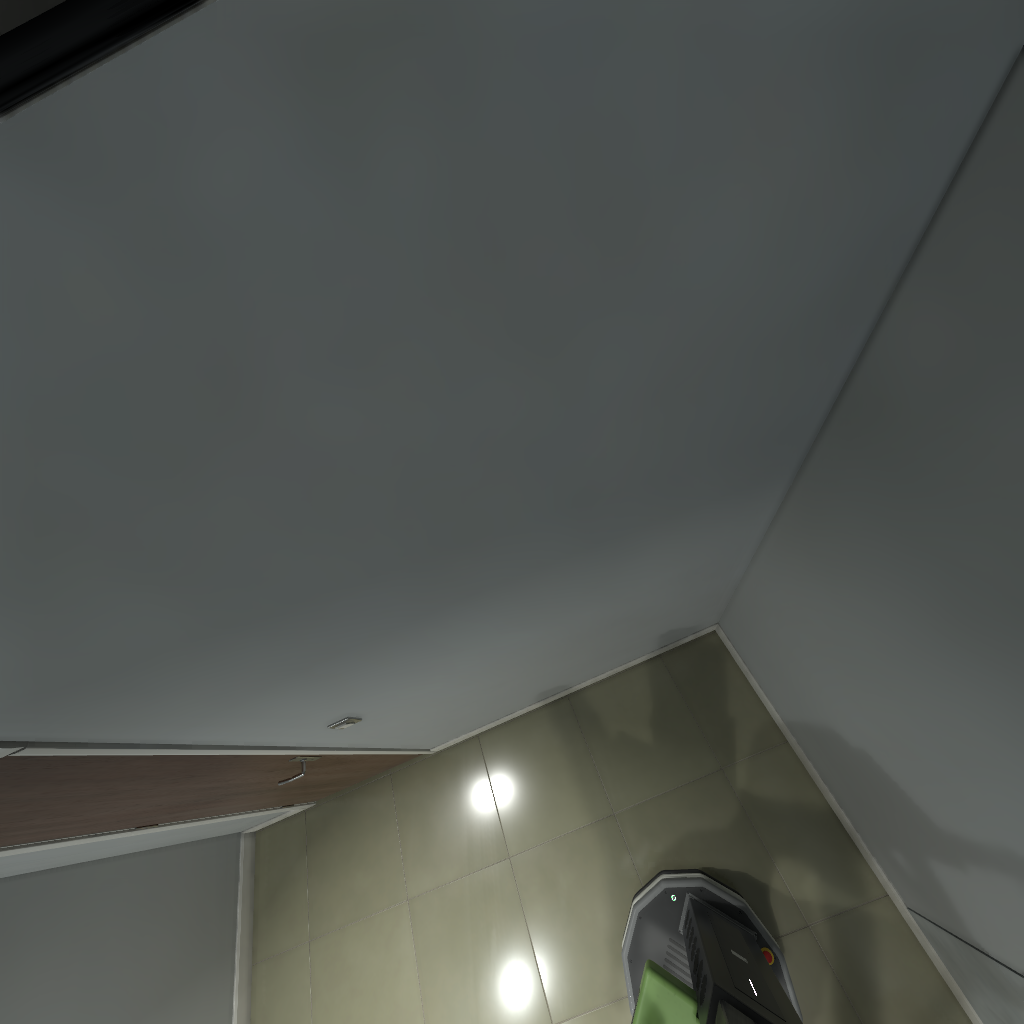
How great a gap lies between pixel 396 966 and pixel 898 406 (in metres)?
3.100

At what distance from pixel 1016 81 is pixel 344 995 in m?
3.620

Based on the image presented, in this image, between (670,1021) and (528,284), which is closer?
(528,284)

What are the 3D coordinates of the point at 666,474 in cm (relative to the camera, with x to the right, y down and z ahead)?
(33.3, -8.1, 87.1)

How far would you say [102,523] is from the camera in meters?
0.512

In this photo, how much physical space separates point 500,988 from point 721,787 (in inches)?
55.43

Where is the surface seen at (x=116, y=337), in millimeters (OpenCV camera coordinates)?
(-360, -159, 368)

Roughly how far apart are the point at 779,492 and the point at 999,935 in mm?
1399

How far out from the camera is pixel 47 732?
85.5cm

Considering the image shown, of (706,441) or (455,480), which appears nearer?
(455,480)

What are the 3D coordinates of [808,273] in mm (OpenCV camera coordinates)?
(420, -338, 573)

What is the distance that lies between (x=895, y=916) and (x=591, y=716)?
140.6 cm

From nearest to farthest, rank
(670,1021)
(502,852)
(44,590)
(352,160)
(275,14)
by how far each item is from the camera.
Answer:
(275,14)
(352,160)
(44,590)
(670,1021)
(502,852)

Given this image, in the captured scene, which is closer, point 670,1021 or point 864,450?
point 864,450

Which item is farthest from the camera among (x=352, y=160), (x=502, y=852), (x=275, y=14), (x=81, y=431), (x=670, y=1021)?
(x=502, y=852)

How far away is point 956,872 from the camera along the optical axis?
1207 mm

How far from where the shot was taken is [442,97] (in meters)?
0.318

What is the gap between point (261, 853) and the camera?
2493mm

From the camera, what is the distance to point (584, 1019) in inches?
70.22

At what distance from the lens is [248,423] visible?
473mm

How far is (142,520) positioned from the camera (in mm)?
528

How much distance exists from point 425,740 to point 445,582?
1.702 m

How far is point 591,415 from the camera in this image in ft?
2.140
